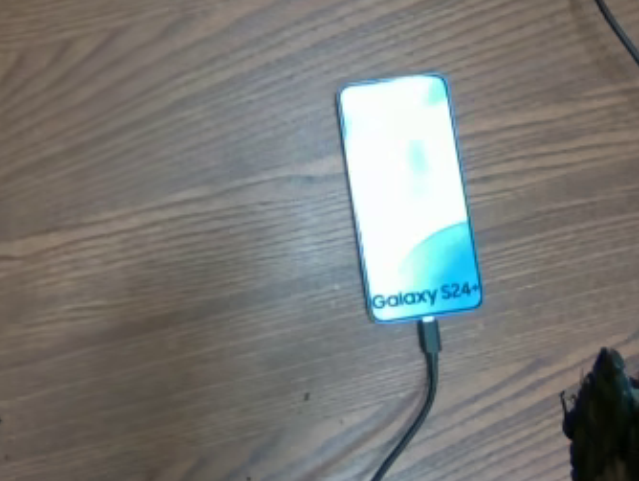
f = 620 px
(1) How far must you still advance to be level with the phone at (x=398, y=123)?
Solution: ~317 mm.
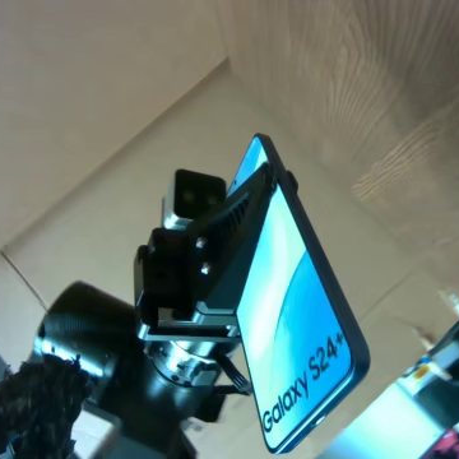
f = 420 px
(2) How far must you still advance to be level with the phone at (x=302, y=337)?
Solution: ~55 mm.
